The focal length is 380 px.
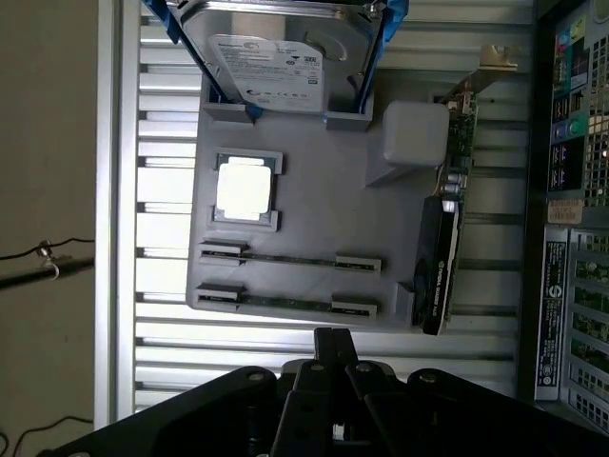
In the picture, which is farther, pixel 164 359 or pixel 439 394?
pixel 164 359

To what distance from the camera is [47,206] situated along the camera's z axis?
4.059 ft

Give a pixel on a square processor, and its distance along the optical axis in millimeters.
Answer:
(244, 187), 300 millimeters

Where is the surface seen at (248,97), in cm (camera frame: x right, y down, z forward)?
(-4.1, -10.0, 27.6)

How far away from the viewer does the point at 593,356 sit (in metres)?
0.27

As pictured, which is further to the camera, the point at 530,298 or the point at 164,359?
the point at 164,359

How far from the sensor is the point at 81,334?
124.6 cm

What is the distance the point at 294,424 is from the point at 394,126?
0.450ft

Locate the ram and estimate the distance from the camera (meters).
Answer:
[285,302], 0.310 meters

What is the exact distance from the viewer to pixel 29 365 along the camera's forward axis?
4.154 feet

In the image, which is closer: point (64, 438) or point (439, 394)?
point (439, 394)

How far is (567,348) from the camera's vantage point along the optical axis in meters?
0.29

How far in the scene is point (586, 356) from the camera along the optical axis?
0.28 meters

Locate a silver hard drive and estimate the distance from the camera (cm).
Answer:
(285,57), 20.8 cm

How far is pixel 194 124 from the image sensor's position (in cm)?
32.2

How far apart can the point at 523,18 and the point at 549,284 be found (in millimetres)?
221

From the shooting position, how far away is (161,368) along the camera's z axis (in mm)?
334

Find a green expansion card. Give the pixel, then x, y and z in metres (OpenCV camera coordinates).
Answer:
(444, 229), at (0.089, -0.002, 0.236)

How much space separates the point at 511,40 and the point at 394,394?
1.094ft

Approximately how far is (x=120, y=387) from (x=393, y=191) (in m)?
0.30

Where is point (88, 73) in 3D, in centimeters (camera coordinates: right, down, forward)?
(-70.3, -51.8, 120.7)

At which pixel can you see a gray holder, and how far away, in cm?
(313,220), 31.2 cm
